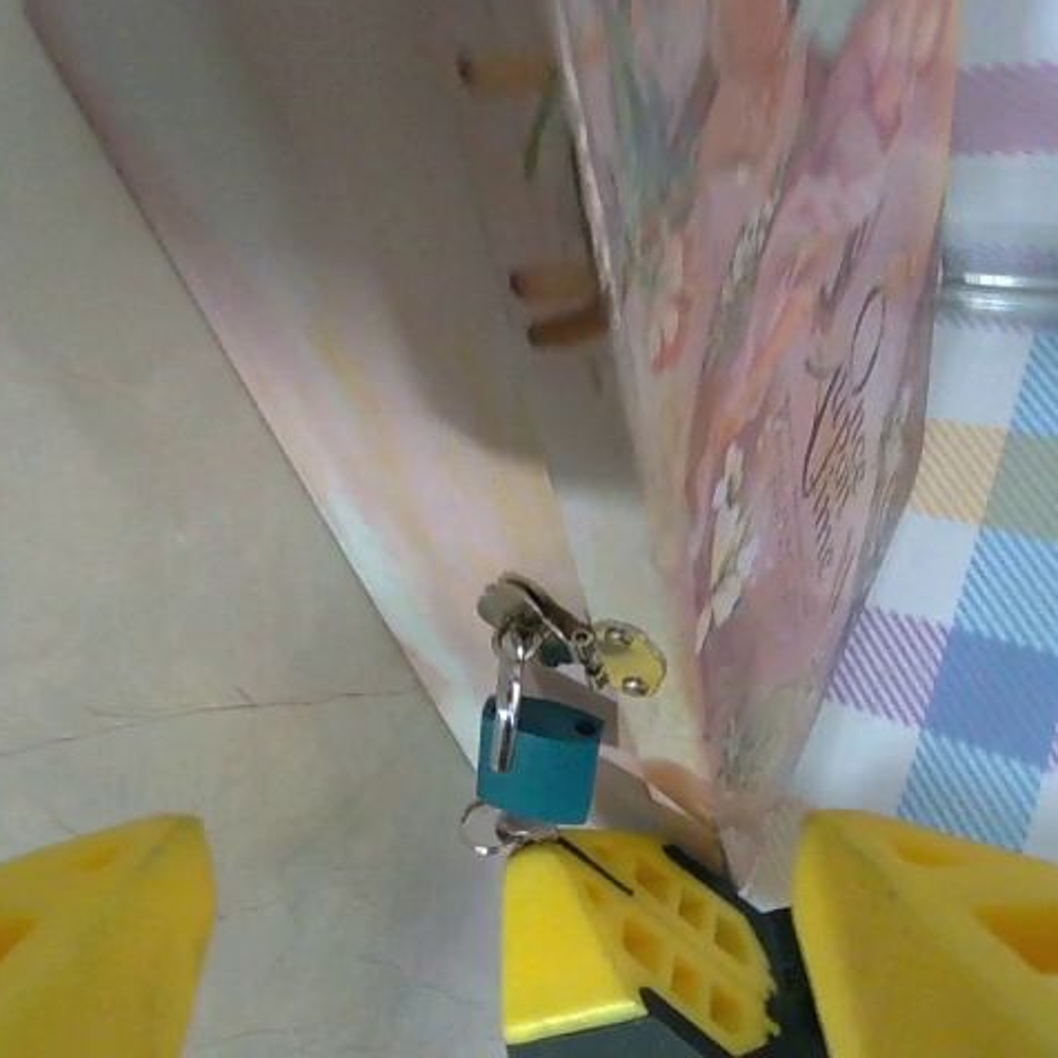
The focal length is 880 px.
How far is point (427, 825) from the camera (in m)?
0.258
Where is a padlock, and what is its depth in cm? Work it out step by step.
Position in the image: (547, 779)
Opposite edges: (480, 749), (594, 769)
Apparent span = sqrt((594 - 480)^2 + (769 - 749)^2) = 116 px
Real span ≈ 2.4 cm
Distance from the camera = focal length * real span / apparent span = 880 * 2.4 / 116 = 18.2 cm
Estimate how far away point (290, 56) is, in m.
0.100
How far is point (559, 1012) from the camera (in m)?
0.182
